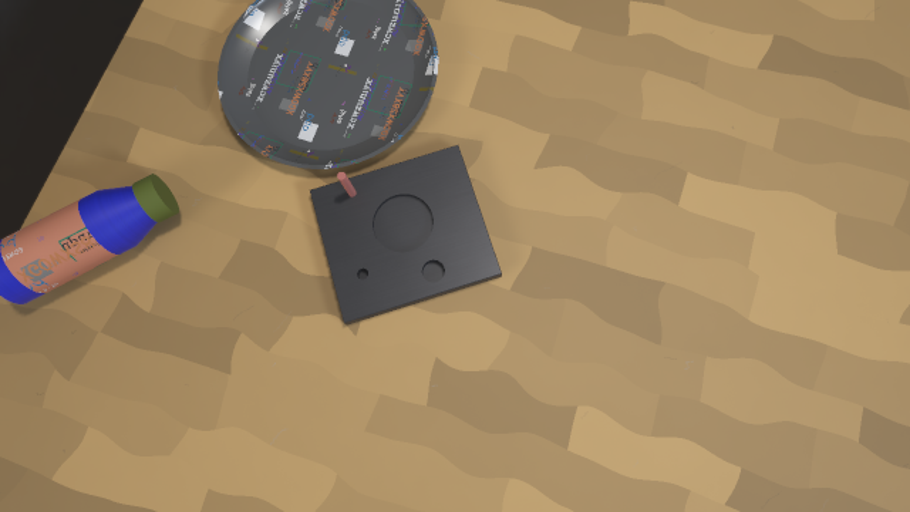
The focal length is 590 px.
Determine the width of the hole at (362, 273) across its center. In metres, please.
0.007 m
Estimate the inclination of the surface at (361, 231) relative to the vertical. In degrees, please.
90 degrees
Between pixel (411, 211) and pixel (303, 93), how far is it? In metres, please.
0.123 m
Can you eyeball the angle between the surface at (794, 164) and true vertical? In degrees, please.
90 degrees
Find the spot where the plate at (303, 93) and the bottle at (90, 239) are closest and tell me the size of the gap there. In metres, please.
0.059 m
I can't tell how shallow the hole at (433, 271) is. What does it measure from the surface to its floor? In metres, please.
0.006 m
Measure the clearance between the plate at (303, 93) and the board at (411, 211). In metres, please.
0.008 m
